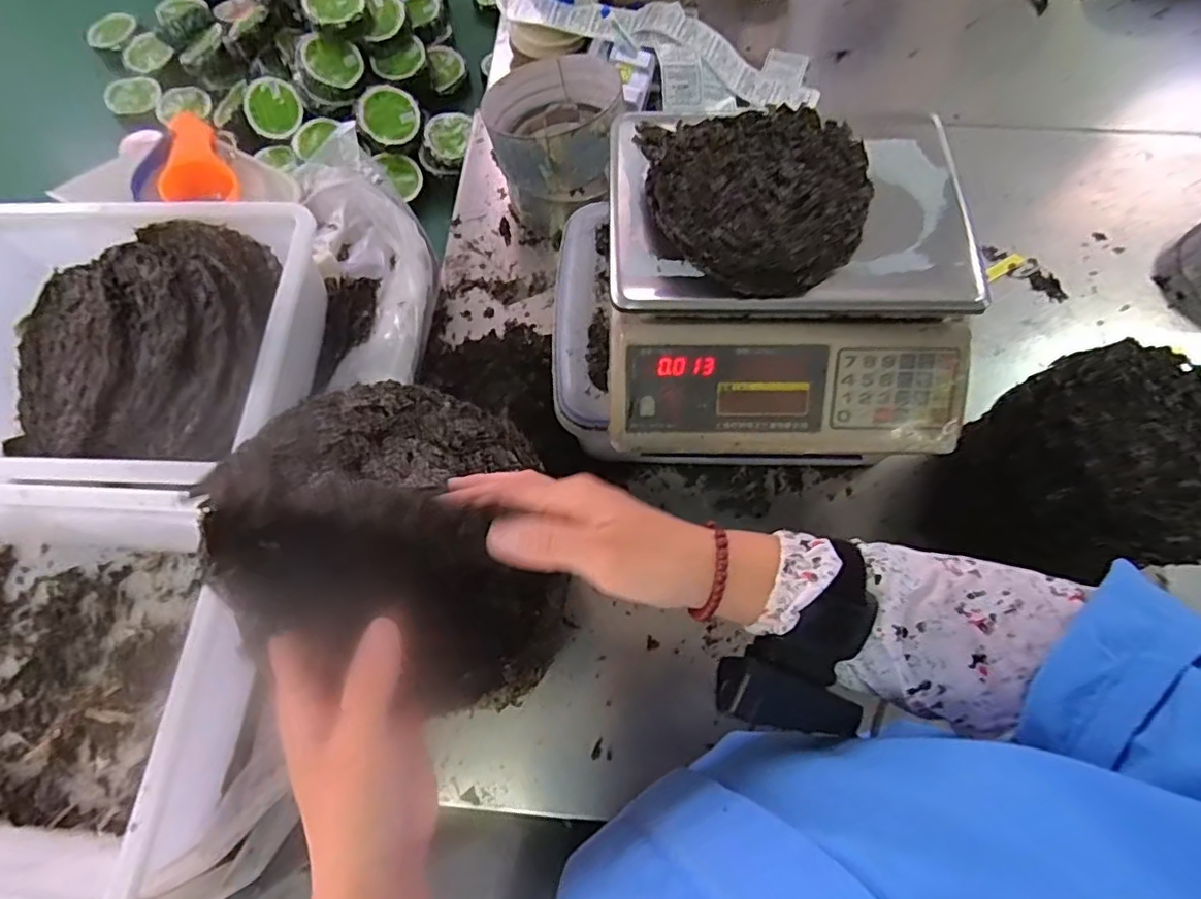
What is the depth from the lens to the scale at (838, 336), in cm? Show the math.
Edge pixels: (610, 287), (989, 287)
True size across the line of sight ≈ 36.6 cm
Size in pixels = 989 - 610 = 379 px
Focal length ≈ 620 px
Distance from the camera = focal length × true size / size in pixels = 620 × 36.6 / 379 = 59.9 cm
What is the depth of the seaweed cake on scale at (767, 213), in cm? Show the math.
Edge pixels: (645, 195), (874, 195)
True size across the line of sight ≈ 20.3 cm
Size in pixels = 874 - 645 = 229 px
Distance from the camera = focal length × true size / size in pixels = 620 × 20.3 / 229 = 55.0 cm
